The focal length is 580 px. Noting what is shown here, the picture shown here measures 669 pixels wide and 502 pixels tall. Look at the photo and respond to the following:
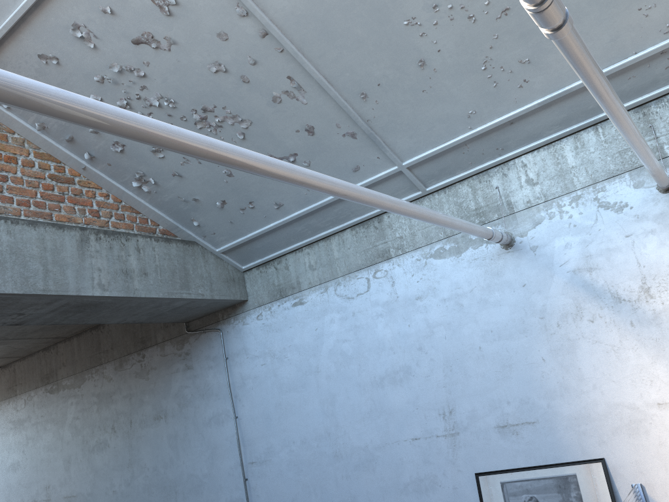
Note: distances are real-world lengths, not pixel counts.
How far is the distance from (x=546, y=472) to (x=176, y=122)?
429 centimetres

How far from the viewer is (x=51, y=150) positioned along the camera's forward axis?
5426 mm

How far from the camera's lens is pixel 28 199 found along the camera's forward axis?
517cm

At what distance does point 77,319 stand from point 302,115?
10.6 feet

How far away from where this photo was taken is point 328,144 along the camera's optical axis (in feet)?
17.0

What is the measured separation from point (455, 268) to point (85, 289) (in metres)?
3.37

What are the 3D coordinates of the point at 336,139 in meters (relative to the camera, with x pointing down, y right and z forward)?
(-0.98, 0.02, 5.11)

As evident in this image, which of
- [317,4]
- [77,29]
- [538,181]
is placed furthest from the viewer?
[538,181]

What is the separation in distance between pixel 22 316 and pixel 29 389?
4.95 metres

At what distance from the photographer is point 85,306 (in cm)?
559

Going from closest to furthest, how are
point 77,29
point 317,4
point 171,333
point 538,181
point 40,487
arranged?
point 317,4, point 77,29, point 538,181, point 171,333, point 40,487

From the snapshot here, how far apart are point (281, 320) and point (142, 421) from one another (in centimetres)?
281

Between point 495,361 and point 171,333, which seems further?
point 171,333

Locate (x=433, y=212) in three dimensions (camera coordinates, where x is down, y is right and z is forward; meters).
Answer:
(-0.25, 0.66, 3.84)

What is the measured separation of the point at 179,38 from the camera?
14.3ft

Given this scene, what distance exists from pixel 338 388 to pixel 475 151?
274 cm

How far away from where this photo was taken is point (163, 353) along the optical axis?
769cm

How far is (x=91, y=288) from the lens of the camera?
207 inches

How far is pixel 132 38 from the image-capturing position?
14.4ft

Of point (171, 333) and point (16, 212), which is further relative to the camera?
point (171, 333)

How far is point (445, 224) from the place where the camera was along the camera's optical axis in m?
4.02

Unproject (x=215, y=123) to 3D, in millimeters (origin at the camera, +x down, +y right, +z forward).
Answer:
(-1114, -1034, 5053)

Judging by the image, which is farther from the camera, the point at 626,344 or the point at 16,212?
the point at 16,212
